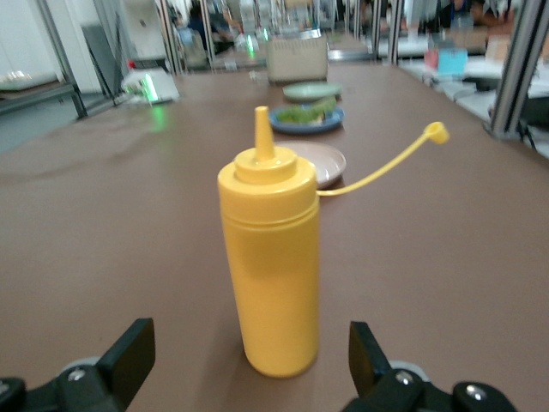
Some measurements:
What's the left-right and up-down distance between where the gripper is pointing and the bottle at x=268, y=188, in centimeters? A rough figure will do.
Right by 1 centimeter; up by 7 centimeters.
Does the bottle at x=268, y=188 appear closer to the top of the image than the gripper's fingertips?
Yes.
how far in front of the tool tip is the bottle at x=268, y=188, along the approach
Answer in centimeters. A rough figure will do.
2 centimeters.
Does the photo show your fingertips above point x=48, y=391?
Yes.
